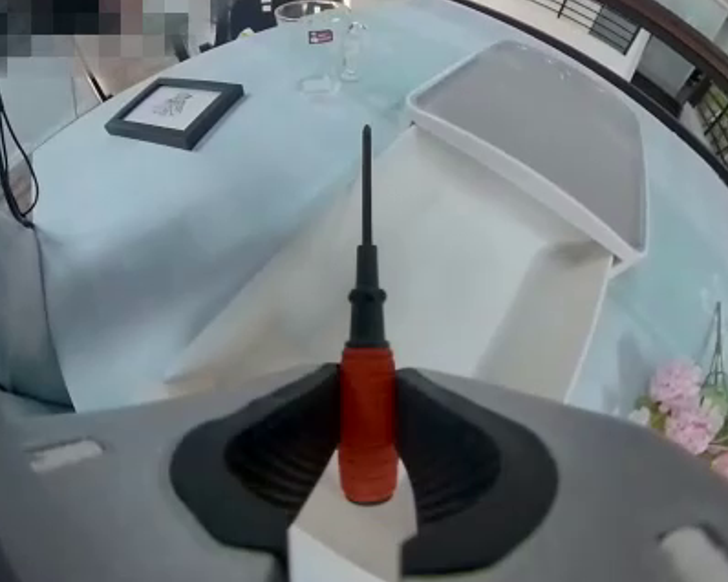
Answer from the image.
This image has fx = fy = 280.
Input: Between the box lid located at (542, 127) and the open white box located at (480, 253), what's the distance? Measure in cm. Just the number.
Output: 11.9
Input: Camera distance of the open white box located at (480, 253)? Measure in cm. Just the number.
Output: 20.9
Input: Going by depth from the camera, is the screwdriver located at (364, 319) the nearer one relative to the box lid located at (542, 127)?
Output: Yes
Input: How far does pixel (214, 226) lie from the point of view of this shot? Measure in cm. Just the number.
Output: 20.8
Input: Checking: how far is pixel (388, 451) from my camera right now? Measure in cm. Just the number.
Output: 11.6
